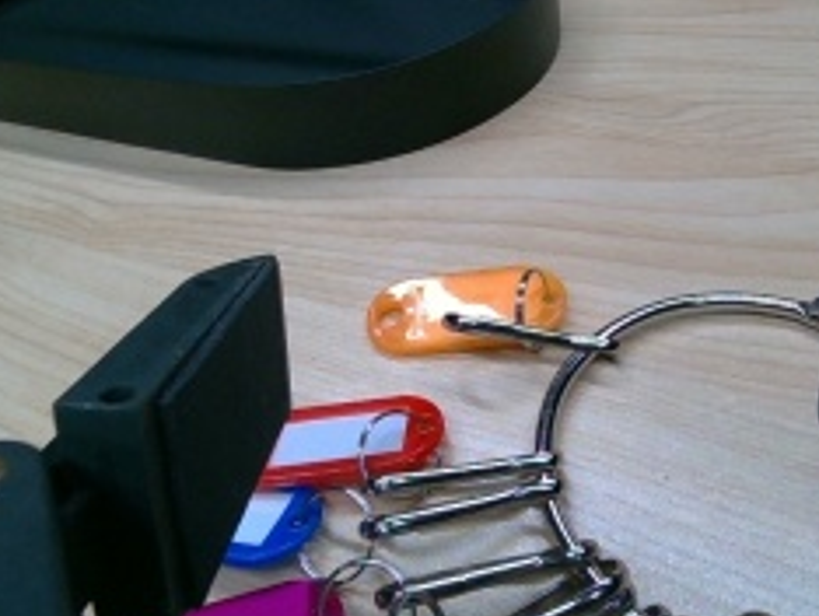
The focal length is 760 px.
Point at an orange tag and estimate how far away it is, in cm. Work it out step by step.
Location: (516, 292)
Opposite edges: (368, 318), (566, 302)
Apparent size = sqrt((566 - 368)^2 + (318 - 302)^2) = 199 px
True size ≈ 4.8 cm
Distance = focal length * true size / apparent size = 760 * 4.8 / 199 = 18.3 cm
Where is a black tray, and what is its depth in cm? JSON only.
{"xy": [278, 29], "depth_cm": 31.4}
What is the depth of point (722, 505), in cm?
14.1
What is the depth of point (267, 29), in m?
0.32
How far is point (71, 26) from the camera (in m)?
0.34
